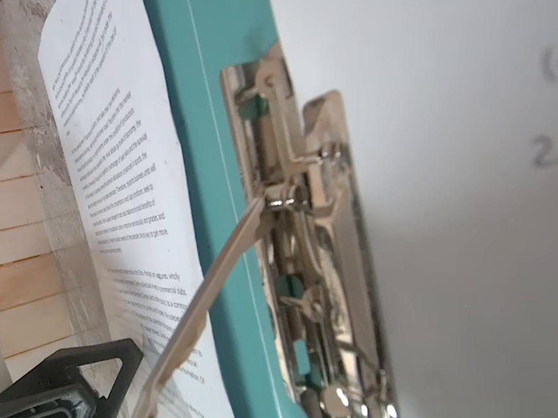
Which is closest to the camera between pixel (24, 271) and pixel (54, 403)?
[A] pixel (24, 271) [B] pixel (54, 403)
B
Which is closest to the camera between pixel (268, 127) and pixel (450, 223)?
[A] pixel (450, 223) [B] pixel (268, 127)
A
Which is closest to the camera between pixel (431, 402) and pixel (214, 394)?
[A] pixel (431, 402) [B] pixel (214, 394)
A
Let me know the depth of pixel (461, 36).
[A] 0.133 m [B] 0.020 m [C] 0.038 m [D] 0.071 m
D
